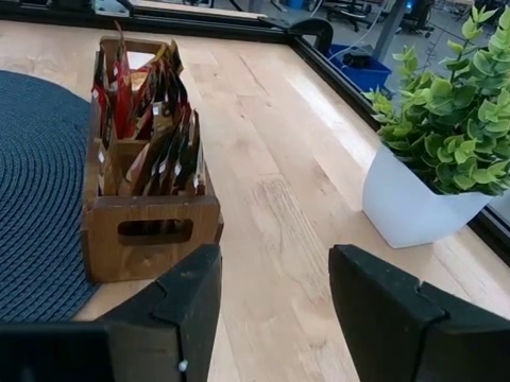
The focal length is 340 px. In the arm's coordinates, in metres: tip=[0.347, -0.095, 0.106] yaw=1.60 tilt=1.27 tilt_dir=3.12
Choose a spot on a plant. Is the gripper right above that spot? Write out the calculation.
Plant: pixel (462, 106)
Spot straight below the gripper: below the picture
Error right in the picture ≈ 0.118 m
Error up in the picture ≈ 0.116 m
Picture right, in the arm's axes = (cos(yaw), sin(yaw)) = (cos(1.60), sin(1.60)) = (-0.029, 1.000)
Picture up, in the arm's axes = (-sin(yaw), cos(yaw)) = (-1.000, -0.029)
Move = error right * picture right + error up * picture up = 0.118 * (-0.029, 1.000) + 0.116 * (-1.000, -0.029) = (-0.119, 0.115) m
Goal = tip + move = (0.347, -0.095) + (-0.119, 0.115) = (0.228, 0.020) m
Distance to move = sqrt((-0.119)^2 + 0.115^2) = 0.165 m
Lined up (within 0.02 m)? 0.165 >= 0.02, so no
